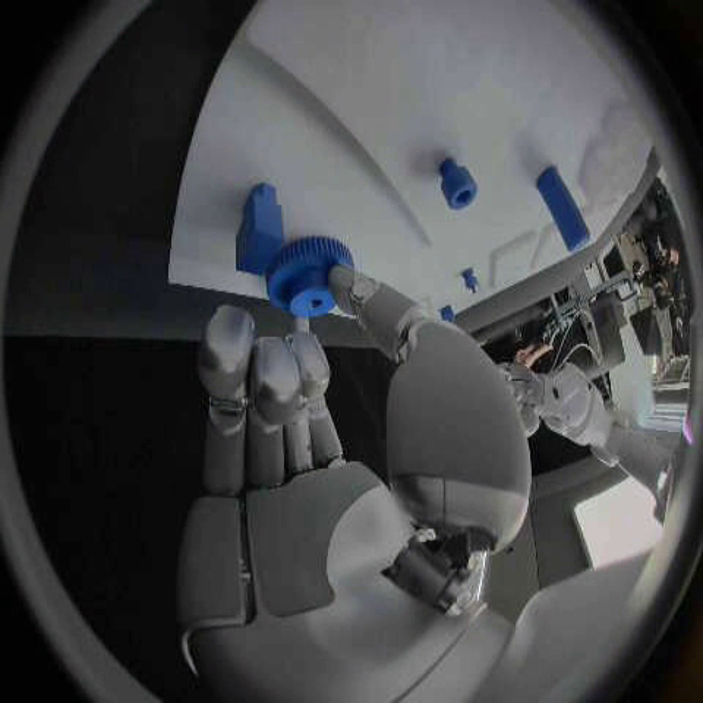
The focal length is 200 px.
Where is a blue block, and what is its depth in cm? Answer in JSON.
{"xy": [259, 237], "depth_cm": 6.3}
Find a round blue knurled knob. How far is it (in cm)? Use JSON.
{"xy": [460, 186], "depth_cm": 5.7}
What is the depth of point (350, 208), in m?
0.094
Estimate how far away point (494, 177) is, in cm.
7.5
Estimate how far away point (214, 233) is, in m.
0.081
